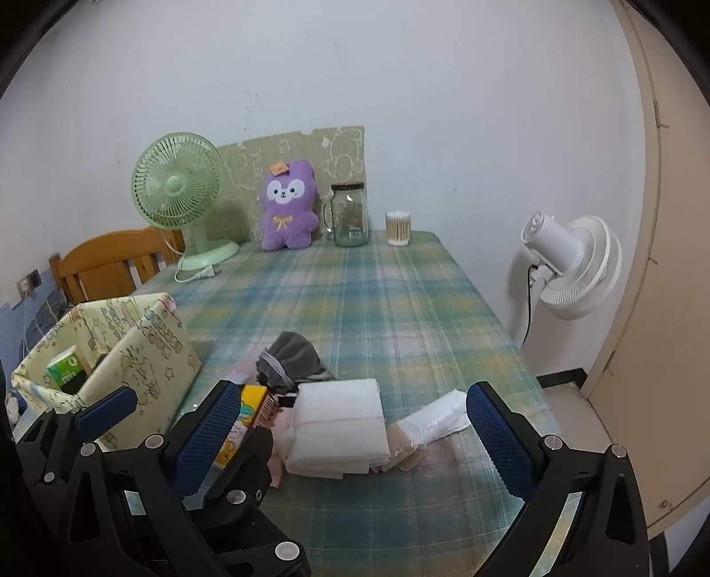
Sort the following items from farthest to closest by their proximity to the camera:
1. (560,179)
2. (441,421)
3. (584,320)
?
(584,320) > (560,179) > (441,421)

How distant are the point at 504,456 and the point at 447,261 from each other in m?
0.470

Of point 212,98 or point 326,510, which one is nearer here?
point 326,510

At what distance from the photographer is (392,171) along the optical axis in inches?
24.35

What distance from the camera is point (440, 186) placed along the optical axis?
0.630 meters

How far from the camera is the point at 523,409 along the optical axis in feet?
0.657

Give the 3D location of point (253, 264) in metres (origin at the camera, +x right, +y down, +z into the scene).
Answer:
(-0.214, -0.088, 0.554)

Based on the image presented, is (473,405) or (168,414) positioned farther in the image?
(168,414)

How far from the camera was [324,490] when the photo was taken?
0.528 feet

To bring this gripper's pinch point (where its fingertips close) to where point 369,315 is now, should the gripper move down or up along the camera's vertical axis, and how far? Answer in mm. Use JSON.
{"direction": "up", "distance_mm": 24}

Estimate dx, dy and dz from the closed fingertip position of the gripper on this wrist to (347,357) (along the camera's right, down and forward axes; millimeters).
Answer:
(-7, 19, 157)

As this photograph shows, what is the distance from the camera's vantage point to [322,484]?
0.166m

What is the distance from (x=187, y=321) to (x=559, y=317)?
80.1cm

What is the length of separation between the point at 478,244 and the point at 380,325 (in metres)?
0.525

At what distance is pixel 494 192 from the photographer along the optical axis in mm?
626

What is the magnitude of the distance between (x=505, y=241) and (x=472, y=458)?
69.7 cm

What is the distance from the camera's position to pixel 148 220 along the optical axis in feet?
1.497

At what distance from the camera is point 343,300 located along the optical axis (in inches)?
15.52

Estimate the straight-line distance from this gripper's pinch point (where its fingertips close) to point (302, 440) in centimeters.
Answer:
7.8

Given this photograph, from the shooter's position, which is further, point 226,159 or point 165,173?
point 226,159

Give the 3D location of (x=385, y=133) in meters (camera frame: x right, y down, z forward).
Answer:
(0.080, -0.418, 0.570)

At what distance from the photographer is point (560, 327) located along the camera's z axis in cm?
84.9

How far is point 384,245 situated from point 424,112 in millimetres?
361

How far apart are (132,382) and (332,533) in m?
0.186

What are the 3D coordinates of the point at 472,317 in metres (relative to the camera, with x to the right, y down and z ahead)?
(0.156, 0.016, 0.334)

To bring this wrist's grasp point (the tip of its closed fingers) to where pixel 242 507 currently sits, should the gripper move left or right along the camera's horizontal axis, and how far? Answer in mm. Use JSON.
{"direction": "left", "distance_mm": 38}

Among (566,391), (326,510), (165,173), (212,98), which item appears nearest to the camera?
(326,510)
